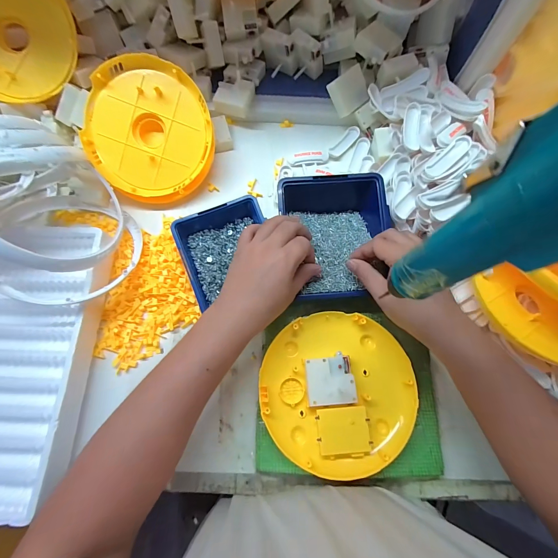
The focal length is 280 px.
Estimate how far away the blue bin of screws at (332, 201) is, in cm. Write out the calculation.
Edge pixels: (278, 211), (388, 205)
Actual size ≈ 15.3 cm
Size in the image = √((388 - 278)² + (211 - 205)²) = 110 px
Distance = focal length · actual size / size in the image = 280 · 15.3 / 110 = 38.9 cm
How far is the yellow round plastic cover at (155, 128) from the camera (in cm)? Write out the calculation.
Edge pixels: (146, 53), (146, 203)
Actual size ≈ 22.5 cm
Size in the image = 203 - 53 = 150 px
Distance = focal length · actual size / size in the image = 280 · 22.5 / 150 = 42.0 cm
